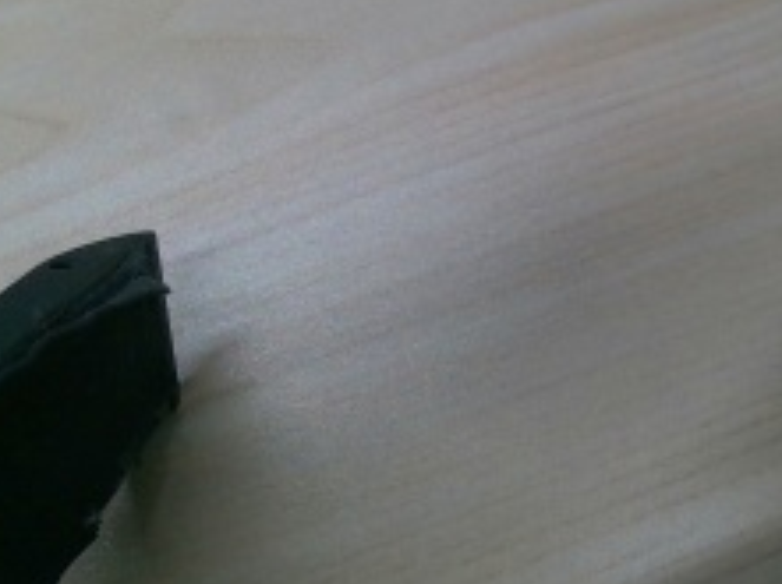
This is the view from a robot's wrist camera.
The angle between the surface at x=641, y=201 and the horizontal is 0 deg.
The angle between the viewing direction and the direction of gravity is 22 deg.
